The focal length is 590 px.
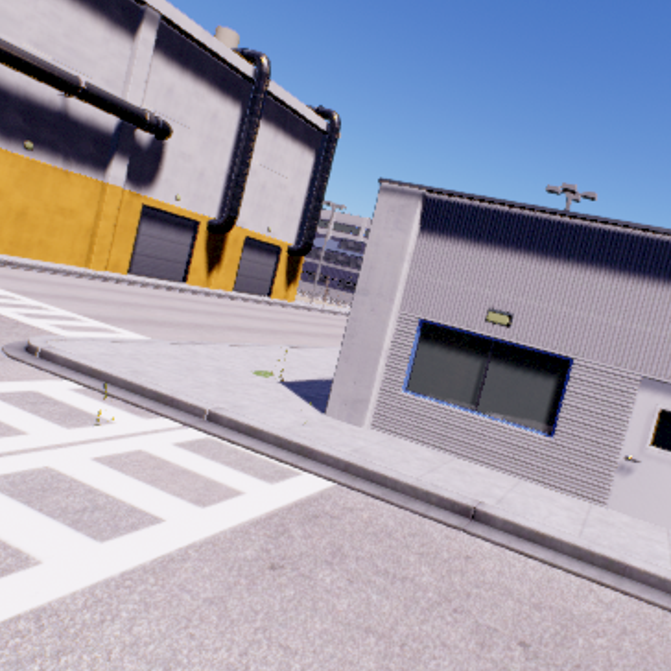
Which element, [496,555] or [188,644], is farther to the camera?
[496,555]

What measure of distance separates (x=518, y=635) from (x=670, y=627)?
2.24 meters

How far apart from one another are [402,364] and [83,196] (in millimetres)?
28976

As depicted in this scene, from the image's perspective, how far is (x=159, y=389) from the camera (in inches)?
450

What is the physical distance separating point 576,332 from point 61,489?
8.12 metres

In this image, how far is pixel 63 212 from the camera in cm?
3450

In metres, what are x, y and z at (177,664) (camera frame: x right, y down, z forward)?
(-1.11, 2.40, 4.53)

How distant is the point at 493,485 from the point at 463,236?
15.5 feet

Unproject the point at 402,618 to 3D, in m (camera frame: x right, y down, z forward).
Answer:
(0.68, 2.73, 5.63)

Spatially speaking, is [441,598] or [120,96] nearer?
[441,598]

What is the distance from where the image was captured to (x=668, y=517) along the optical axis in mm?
9317

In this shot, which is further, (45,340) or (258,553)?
(45,340)

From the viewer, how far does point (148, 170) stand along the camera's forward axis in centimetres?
3834

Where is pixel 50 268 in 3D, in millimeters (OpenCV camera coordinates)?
(-13586, -3283, 31521)

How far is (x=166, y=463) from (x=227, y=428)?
209cm

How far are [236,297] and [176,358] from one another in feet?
96.1

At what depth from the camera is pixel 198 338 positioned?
2097cm

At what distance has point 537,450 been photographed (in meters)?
10.4

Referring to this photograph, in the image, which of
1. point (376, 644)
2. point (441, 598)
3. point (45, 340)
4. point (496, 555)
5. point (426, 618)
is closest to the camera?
point (376, 644)

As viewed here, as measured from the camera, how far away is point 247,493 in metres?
8.06

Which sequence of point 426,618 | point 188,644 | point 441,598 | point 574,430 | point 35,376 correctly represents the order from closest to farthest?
point 188,644 → point 426,618 → point 441,598 → point 574,430 → point 35,376

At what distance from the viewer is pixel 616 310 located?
9797 mm

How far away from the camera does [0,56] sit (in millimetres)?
28487
